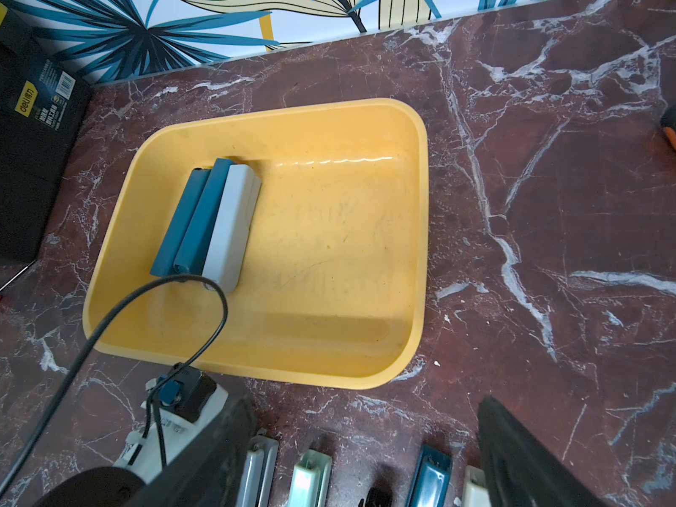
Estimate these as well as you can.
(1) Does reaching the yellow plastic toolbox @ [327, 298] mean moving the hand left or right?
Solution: Left.
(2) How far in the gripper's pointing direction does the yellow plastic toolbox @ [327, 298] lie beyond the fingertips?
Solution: Around 192 millimetres.
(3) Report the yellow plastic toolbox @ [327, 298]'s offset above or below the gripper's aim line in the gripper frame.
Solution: Down: 95 millimetres.
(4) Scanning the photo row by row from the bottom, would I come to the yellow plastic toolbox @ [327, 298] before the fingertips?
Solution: No.
